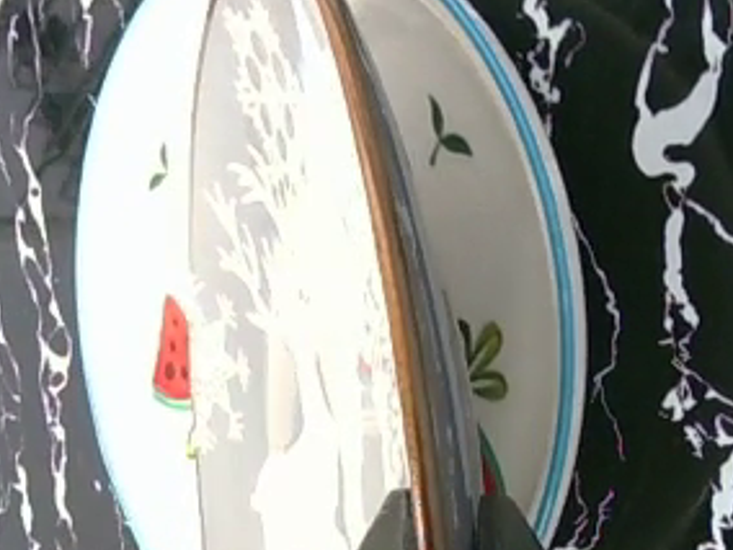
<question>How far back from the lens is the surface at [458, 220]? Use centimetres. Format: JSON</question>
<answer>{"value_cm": 21.8}</answer>
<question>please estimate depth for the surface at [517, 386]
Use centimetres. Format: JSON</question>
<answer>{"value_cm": 20.7}</answer>
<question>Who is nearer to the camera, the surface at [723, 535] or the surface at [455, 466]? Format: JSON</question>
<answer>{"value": "surface at [455, 466]"}</answer>
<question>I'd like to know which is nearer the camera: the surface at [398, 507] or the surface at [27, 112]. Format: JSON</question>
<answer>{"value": "surface at [398, 507]"}</answer>
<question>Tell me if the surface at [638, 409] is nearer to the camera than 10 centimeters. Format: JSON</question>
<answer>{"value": false}</answer>
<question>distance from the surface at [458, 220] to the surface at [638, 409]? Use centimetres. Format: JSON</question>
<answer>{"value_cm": 6.1}</answer>
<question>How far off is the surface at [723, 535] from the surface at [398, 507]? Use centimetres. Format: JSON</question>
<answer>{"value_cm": 11.4}</answer>
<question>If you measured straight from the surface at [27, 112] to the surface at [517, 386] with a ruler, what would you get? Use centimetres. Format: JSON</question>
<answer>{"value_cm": 29.1}</answer>
